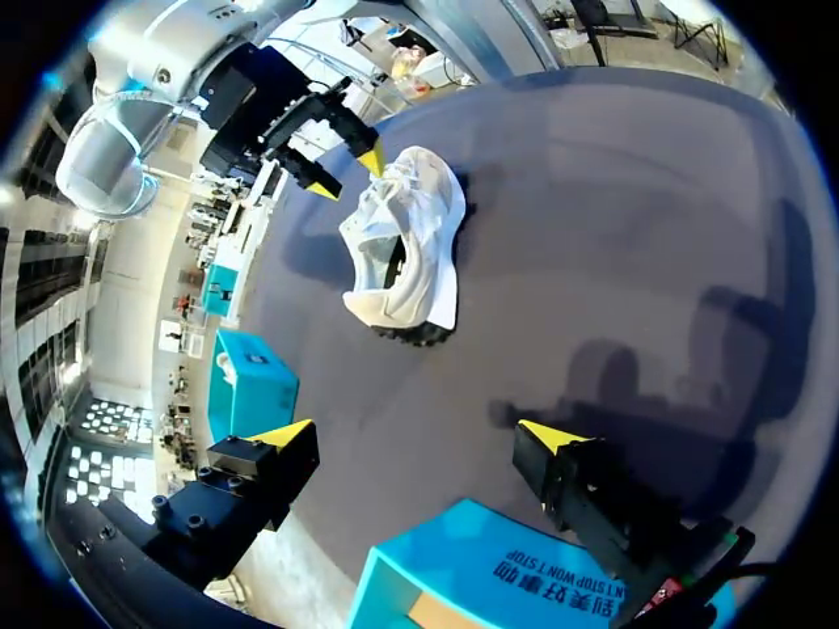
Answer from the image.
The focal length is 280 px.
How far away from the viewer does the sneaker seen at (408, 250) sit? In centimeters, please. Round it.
Around 28 cm.
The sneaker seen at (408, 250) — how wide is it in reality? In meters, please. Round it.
Something like 0.13 m.
